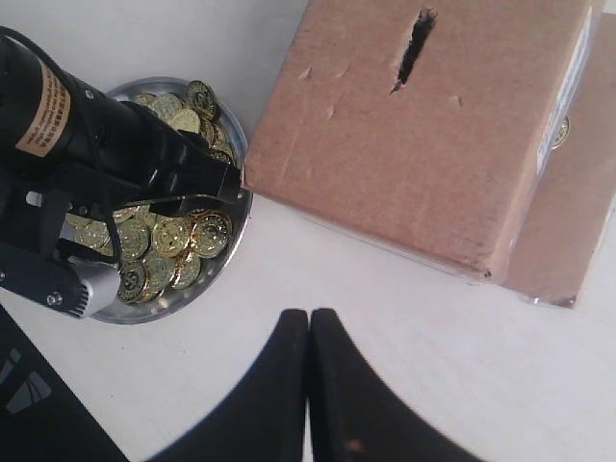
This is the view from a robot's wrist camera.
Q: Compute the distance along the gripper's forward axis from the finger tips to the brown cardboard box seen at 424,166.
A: Looking down the gripper's axis, the fingertips are behind the brown cardboard box seen at 424,166 by 0.117 m.
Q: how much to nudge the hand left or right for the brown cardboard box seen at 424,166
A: The lateral shift required before the jaws line up with the brown cardboard box seen at 424,166 is 0.056 m right.
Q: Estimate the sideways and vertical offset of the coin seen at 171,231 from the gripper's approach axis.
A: To line the gripper up with the coin seen at 171,231 in its own frame, it should move 0.106 m left and 0.073 m down.
